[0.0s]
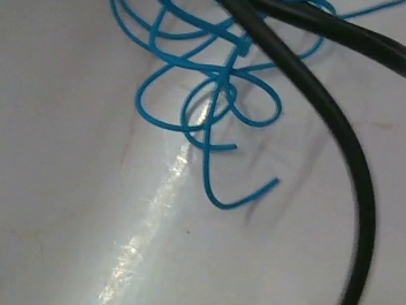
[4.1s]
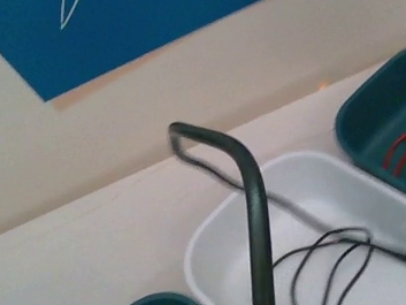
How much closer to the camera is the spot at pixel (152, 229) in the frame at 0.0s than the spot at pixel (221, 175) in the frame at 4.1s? 13.6 inches
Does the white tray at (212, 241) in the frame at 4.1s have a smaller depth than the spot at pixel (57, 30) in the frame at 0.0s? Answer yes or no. No
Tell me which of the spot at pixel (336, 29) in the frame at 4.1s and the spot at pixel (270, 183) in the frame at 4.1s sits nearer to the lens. The spot at pixel (270, 183) in the frame at 4.1s
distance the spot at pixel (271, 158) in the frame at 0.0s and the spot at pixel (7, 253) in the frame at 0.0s 3.8 inches
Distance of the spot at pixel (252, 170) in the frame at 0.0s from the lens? 5.9 inches
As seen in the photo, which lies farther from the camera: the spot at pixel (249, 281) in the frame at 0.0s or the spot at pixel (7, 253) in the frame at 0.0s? The spot at pixel (7, 253) in the frame at 0.0s
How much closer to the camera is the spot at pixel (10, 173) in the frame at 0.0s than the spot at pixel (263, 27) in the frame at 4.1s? 11.7 inches
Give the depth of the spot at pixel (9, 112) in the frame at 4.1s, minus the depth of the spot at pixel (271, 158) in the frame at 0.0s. 13.1 inches
